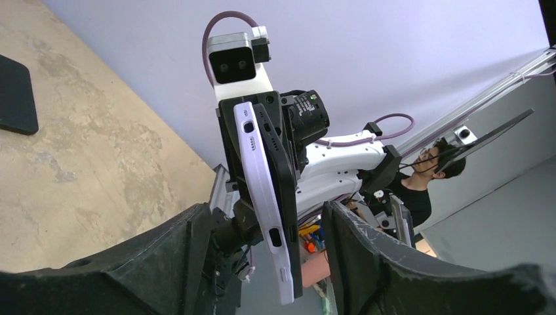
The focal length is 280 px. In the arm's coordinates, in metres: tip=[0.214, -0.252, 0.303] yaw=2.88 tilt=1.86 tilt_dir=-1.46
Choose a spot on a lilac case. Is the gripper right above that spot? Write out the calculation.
Lilac case: at (262, 190)
Spot straight below the gripper: below the picture
Error right in the picture ≈ -0.005 m
Error up in the picture ≈ 0.013 m
Picture right, in the arm's axes = (cos(yaw), sin(yaw)) = (cos(2.88), sin(2.88)) = (-0.966, 0.259)
Picture up, in the arm's axes = (-sin(yaw), cos(yaw)) = (-0.259, -0.966)
Move = error right * picture right + error up * picture up = -0.005 * (-0.966, 0.259) + 0.013 * (-0.259, -0.966) = (0.001, -0.014) m
New position = tip + move = (0.214, -0.252) + (0.001, -0.014) = (0.215, -0.266) m
Distance to move = sqrt(0.001^2 + (-0.014)^2) = 0.014 m
Lined up (within 0.02 m)? 0.014 < 0.02, so yes
